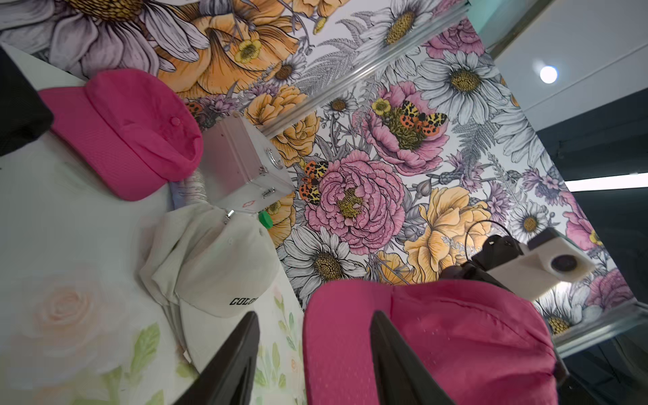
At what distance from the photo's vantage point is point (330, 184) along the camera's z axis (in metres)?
0.833

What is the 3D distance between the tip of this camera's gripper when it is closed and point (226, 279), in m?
0.275

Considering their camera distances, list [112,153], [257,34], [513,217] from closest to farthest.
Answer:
1. [112,153]
2. [257,34]
3. [513,217]

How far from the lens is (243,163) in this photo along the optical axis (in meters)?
0.501

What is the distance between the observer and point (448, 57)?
795mm

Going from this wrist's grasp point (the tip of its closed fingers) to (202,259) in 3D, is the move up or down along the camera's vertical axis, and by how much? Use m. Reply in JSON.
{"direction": "down", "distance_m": 0.033}

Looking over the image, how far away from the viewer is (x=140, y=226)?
0.337 meters

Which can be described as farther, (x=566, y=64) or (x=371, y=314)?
(x=566, y=64)

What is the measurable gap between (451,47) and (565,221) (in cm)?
65.6

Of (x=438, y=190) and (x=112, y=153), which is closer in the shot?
(x=112, y=153)

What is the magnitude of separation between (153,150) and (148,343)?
263mm

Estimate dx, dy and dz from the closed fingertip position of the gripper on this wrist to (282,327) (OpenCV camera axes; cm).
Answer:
(-8.8, 26.3, 48.4)

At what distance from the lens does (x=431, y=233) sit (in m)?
0.781

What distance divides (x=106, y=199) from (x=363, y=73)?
31.55 inches

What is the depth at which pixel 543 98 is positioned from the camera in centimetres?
180.3

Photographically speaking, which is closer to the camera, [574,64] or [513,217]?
[513,217]

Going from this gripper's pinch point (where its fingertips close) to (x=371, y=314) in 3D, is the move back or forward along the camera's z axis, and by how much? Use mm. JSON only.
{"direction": "forward", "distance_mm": 66}

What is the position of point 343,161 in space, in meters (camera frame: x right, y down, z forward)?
(0.097, -0.118, 0.831)

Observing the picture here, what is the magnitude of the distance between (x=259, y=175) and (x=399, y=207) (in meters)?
0.519

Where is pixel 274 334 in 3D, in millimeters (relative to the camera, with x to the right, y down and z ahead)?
(-99, 301, 528)

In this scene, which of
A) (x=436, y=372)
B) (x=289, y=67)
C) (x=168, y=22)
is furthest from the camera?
(x=289, y=67)

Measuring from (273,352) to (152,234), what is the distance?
34.2cm

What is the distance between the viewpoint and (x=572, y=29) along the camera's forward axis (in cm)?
142.2

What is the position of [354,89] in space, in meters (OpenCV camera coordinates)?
(0.138, -0.365, 0.835)

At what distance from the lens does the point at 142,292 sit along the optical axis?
29.3 cm

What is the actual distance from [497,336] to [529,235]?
0.779m

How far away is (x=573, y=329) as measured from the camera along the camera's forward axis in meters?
0.713
